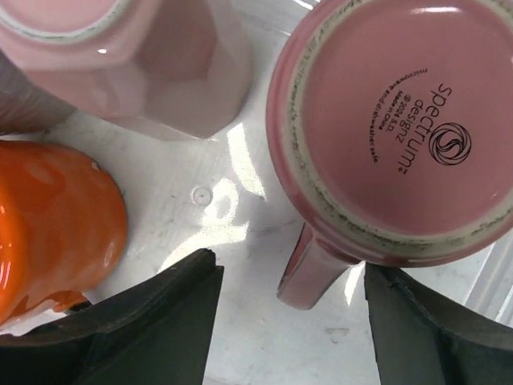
Q1. If the image were cropped to keep only x < width / 2, would the orange mug located at (27, 223) be cut out?
A1. No

Q2. Suppose the orange mug located at (27, 223) is pushed on its left side, camera view. Does it slide toward the pale pink faceted mug located at (416, 98)?
A2. Yes

